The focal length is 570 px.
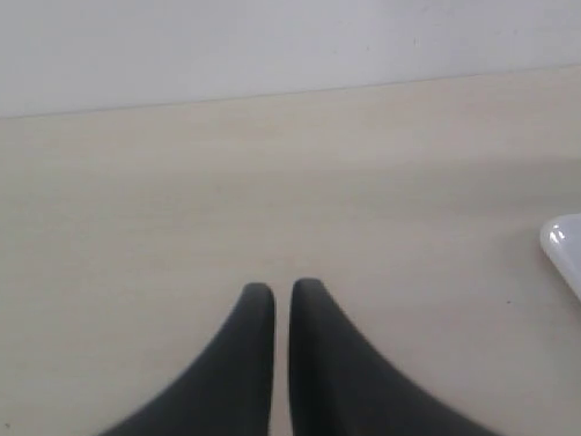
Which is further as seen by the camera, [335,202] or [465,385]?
[335,202]

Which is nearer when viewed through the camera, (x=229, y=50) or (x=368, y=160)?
(x=368, y=160)

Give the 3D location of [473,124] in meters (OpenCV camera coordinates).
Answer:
(0.182, -0.093, 0.568)

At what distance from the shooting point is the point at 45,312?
0.398 metres

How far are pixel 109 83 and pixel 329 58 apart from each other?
0.259m

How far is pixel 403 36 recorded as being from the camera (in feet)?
2.111

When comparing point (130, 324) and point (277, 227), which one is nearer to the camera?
point (130, 324)

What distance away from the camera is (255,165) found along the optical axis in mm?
541

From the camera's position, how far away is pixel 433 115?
0.593 m

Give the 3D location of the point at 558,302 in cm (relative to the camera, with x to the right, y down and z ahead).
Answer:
(16.6, 5.2, 36.2)

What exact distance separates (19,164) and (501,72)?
54.6 centimetres

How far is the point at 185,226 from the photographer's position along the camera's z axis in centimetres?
46.9

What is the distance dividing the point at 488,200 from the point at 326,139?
0.586 feet

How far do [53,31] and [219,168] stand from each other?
0.264m

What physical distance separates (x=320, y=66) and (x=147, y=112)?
211mm

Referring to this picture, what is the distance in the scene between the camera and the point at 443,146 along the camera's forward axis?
53.8 centimetres

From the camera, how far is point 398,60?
66.0 centimetres

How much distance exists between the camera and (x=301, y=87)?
0.675 m

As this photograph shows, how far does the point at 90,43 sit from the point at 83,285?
33.5 cm

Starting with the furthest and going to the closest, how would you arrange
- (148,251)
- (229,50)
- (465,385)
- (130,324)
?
(229,50) > (148,251) > (130,324) > (465,385)

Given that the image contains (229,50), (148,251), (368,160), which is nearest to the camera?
(148,251)

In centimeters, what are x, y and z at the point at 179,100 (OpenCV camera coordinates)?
(-13.3, -14.2, 67.9)

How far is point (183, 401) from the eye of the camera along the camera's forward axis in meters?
0.078
